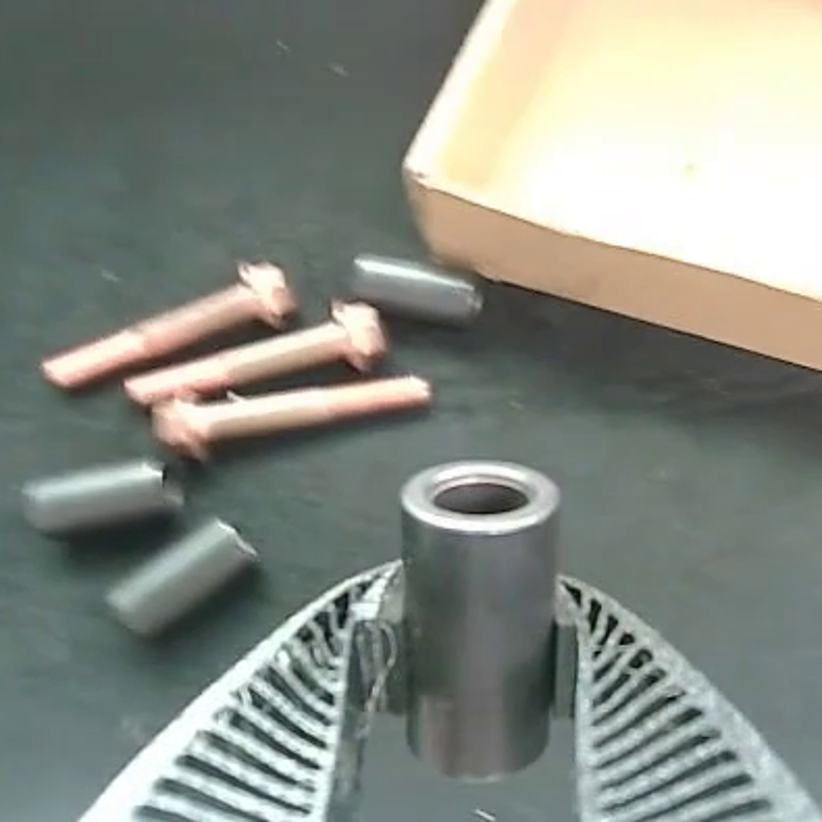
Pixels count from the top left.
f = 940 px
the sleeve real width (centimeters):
1.9
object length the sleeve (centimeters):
4.1
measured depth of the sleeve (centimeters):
11.1
